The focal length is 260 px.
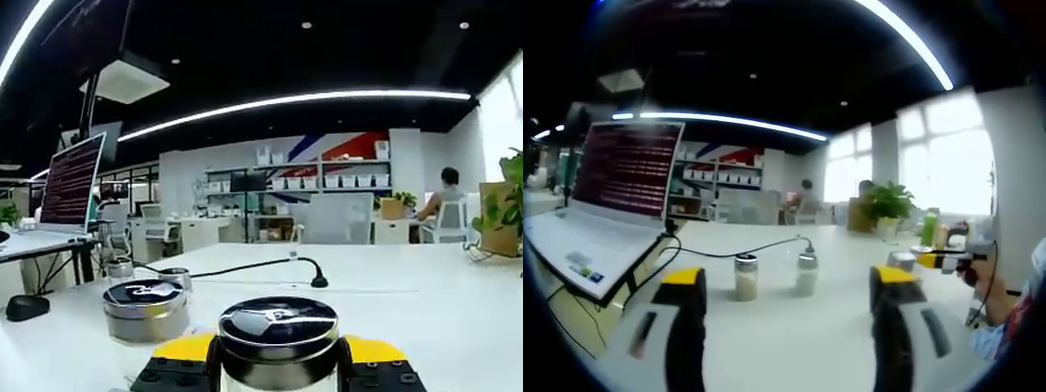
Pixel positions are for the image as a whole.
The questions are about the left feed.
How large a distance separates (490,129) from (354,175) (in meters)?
2.765

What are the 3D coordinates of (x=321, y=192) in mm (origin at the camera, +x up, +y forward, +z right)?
(69, 4974, 1169)

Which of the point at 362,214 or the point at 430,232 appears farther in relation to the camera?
the point at 430,232

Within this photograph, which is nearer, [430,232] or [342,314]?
[342,314]

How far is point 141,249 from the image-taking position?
3.738m

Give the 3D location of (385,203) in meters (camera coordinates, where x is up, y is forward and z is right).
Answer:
(-0.072, 2.799, 1.449)

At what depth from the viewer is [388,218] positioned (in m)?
2.747

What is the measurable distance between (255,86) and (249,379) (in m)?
3.981

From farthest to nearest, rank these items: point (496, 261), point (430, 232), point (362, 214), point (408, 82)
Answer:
point (408, 82) > point (430, 232) > point (362, 214) > point (496, 261)

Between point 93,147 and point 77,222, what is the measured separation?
18.6 cm

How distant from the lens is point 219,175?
210.84 inches

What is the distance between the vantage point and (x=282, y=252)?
0.967 meters

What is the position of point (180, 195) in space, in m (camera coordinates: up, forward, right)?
(0.034, 5.170, -1.668)

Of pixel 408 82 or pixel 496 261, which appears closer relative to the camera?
pixel 496 261

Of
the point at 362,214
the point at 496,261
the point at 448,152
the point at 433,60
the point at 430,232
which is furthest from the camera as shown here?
the point at 448,152

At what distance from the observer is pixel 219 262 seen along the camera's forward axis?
81.1 centimetres

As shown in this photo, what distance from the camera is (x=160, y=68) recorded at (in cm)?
275.6

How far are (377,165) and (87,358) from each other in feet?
16.890

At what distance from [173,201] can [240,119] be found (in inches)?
84.56

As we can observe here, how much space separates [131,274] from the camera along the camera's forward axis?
14.95 inches

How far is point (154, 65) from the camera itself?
2654 mm

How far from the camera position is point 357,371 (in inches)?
2.66

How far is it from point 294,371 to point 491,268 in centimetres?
73.5
